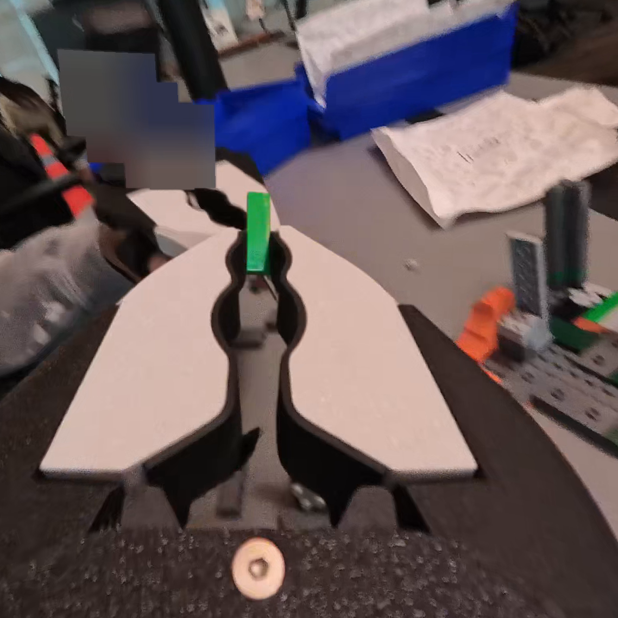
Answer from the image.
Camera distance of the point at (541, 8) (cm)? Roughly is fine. Depth: 353 centimetres.
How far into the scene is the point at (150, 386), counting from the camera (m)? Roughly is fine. It's 0.08 metres away.
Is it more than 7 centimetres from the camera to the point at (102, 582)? No.
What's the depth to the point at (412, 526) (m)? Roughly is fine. It's 0.07 metres away.
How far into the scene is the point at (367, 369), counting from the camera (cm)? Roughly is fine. About 8 centimetres from the camera.
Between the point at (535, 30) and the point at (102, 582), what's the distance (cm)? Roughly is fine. It comes to 377 centimetres.
